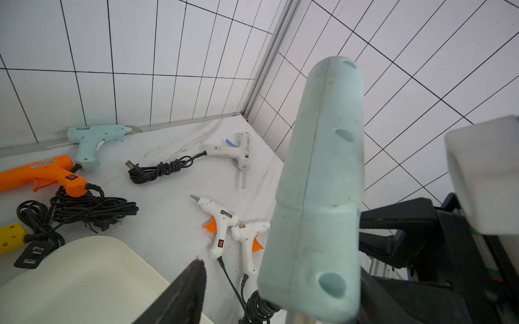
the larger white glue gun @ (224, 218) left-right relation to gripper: left
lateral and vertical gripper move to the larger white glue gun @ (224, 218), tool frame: left 9.8 cm, down 21.4 cm
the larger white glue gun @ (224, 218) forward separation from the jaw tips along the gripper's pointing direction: 26.0 cm
